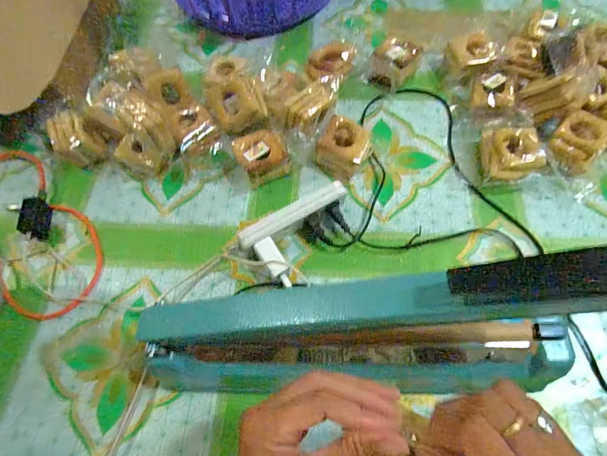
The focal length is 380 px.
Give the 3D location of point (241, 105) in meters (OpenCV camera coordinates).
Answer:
(-0.087, -0.170, 0.532)

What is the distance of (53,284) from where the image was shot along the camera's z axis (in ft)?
1.564

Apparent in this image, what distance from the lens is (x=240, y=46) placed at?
65.4 centimetres

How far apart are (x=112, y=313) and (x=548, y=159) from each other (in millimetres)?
586

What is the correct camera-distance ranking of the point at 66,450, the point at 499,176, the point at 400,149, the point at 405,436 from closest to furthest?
the point at 405,436, the point at 66,450, the point at 499,176, the point at 400,149

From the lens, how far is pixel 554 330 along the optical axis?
339 millimetres

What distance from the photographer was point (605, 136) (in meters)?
0.484

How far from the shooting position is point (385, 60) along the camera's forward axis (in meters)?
0.580

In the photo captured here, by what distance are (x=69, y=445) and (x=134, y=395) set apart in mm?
78

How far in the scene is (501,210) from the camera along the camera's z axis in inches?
19.54

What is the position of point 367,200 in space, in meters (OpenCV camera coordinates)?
(0.086, -0.036, 0.511)

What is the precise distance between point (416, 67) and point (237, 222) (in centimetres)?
35.8

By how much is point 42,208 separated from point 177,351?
0.323 metres

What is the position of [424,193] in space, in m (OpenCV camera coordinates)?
(0.163, -0.047, 0.516)

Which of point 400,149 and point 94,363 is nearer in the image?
point 94,363

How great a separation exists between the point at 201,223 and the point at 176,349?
20.0 centimetres

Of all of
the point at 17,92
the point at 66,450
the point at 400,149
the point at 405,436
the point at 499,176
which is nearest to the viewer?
the point at 405,436

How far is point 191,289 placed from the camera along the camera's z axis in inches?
18.27

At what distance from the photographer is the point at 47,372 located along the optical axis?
1.394 ft

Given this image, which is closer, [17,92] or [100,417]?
[100,417]

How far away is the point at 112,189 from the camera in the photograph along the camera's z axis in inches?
21.33

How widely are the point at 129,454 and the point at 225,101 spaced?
0.441 meters

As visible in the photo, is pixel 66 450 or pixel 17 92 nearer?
pixel 66 450
